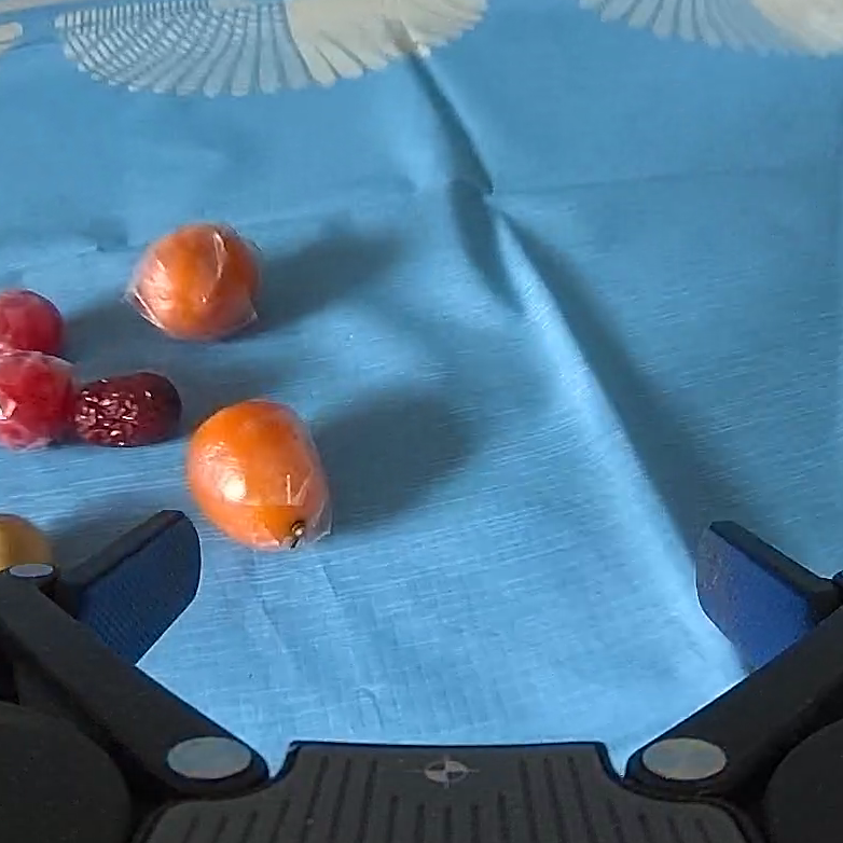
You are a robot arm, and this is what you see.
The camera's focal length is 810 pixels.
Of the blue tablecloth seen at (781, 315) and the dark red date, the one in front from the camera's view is the dark red date.
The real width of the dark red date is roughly 2 cm.
